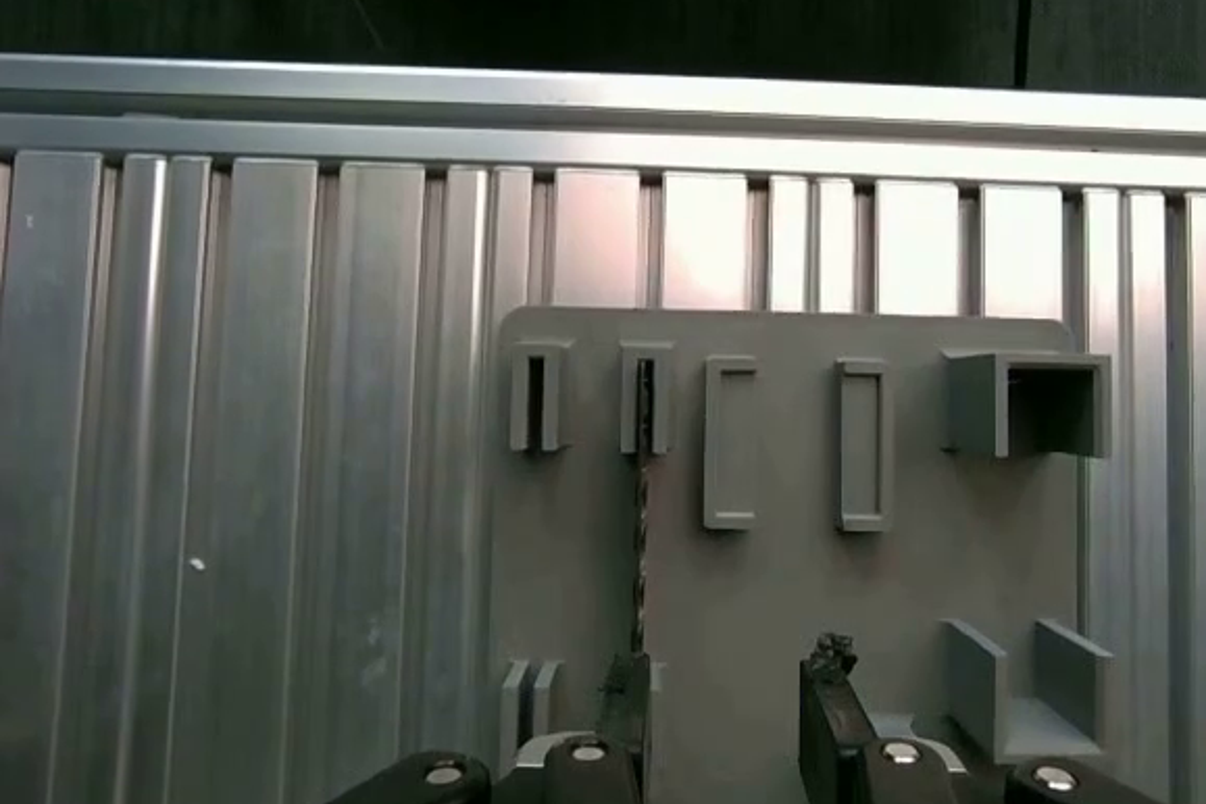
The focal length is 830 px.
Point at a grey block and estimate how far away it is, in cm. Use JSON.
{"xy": [1044, 396], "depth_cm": 28.8}
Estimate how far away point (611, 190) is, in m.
0.302
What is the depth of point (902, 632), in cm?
29.0
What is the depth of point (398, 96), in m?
0.300
